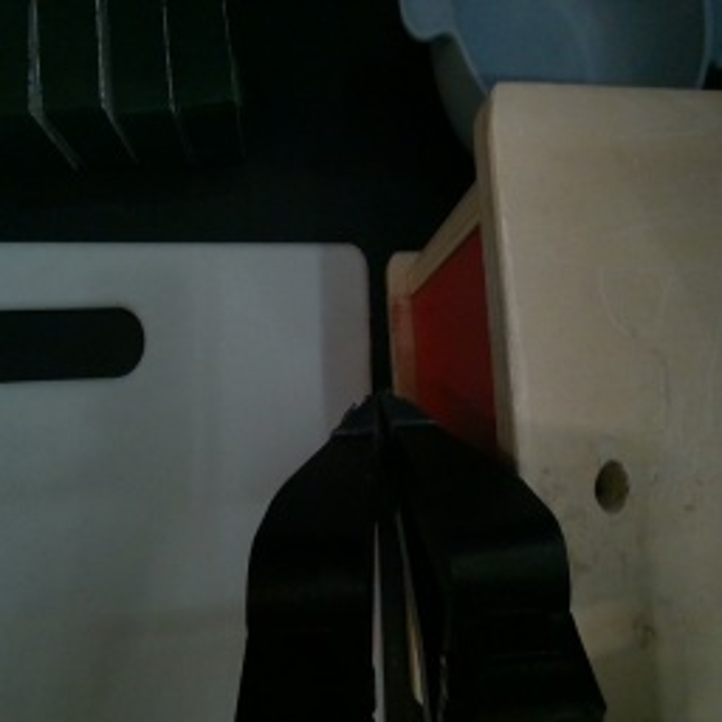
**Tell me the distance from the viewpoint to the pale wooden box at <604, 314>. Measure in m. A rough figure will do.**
around 0.10 metres

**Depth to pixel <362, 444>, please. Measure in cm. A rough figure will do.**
around 11 centimetres

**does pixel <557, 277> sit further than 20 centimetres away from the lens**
no

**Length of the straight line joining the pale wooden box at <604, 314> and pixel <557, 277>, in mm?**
around 13 millimetres

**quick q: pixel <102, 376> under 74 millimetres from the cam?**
no

